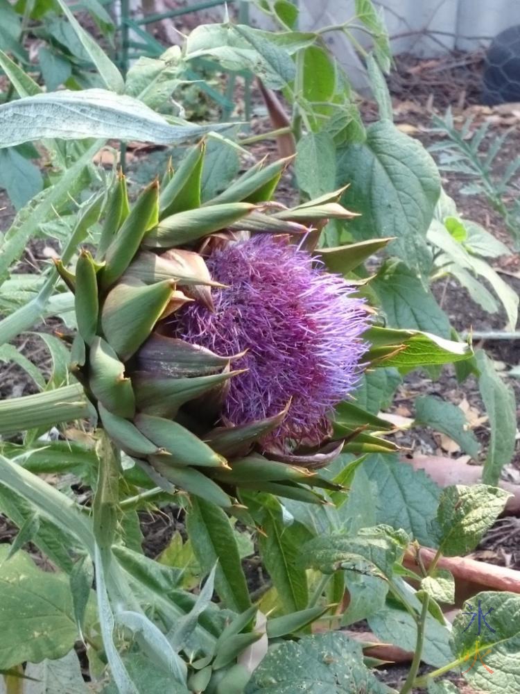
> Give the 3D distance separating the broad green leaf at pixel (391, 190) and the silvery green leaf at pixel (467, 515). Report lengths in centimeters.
17.4 cm
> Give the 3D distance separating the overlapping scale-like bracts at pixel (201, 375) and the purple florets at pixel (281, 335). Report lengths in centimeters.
4.1 cm
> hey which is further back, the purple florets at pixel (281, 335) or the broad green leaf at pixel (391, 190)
the broad green leaf
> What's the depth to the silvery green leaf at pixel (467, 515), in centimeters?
45.5 cm
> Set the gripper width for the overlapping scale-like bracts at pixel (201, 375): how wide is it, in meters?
0.113 m
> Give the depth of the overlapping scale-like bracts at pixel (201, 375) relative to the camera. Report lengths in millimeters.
419 mm
